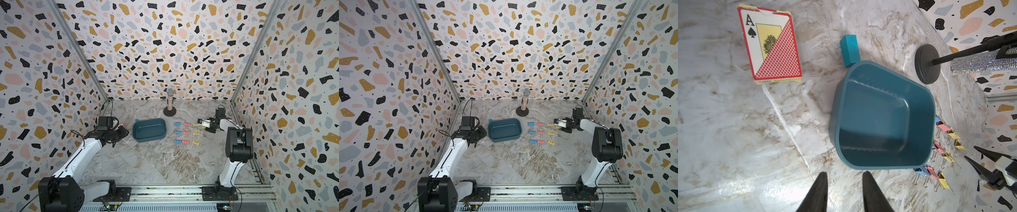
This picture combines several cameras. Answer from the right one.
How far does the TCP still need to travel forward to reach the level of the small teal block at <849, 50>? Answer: 18.6 centimetres
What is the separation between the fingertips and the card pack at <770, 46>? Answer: 19.0 centimetres
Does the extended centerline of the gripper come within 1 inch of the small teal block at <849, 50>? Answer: no
